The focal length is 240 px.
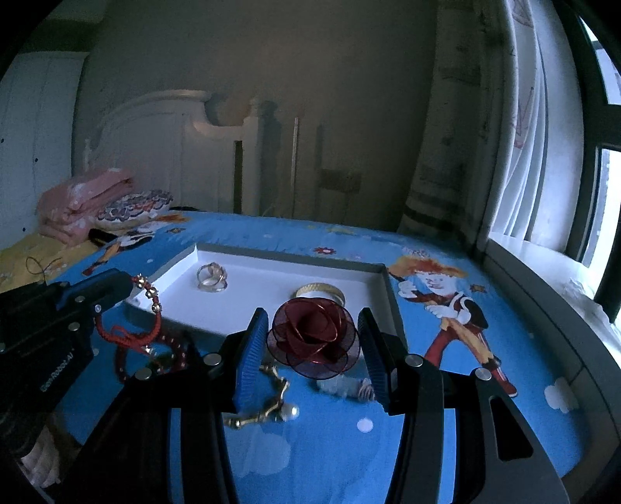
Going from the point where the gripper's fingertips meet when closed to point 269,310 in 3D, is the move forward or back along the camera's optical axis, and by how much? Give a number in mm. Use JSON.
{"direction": "forward", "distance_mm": 138}

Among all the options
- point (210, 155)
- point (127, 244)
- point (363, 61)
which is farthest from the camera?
point (210, 155)

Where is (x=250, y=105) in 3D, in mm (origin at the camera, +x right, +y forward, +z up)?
(-269, 867, 656)

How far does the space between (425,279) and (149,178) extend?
137.8 cm

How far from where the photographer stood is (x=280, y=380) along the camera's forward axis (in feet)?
0.583

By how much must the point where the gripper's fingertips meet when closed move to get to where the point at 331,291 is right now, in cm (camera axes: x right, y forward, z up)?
(2.3, 17.3, -0.8)

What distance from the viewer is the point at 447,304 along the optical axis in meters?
0.304

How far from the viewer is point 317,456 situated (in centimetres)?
12.2

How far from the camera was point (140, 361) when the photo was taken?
17.0cm

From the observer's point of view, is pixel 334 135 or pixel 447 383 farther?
pixel 334 135

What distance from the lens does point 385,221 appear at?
100.3 cm

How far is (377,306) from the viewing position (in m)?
0.285

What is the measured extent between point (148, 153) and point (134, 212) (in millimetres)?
554

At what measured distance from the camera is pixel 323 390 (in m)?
0.175

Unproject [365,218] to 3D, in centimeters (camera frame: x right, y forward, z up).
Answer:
(22.8, 101.7, 16.4)

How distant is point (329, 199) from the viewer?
3.319ft

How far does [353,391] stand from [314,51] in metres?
1.153

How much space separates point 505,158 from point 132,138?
5.400 feet

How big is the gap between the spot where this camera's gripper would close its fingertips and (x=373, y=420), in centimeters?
10.6

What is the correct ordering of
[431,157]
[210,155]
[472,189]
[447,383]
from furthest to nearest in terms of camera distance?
[210,155]
[431,157]
[472,189]
[447,383]

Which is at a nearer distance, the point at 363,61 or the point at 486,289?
the point at 486,289

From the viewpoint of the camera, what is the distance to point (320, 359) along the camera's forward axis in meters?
0.096

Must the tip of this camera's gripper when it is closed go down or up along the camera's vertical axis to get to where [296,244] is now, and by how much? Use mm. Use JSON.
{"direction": "up", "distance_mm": 59}

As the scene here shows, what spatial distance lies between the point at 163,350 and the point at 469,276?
0.492m

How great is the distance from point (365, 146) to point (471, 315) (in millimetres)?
825

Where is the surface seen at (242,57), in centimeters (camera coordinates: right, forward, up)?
(-32.6, 79.5, 93.0)

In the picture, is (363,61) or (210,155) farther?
(210,155)
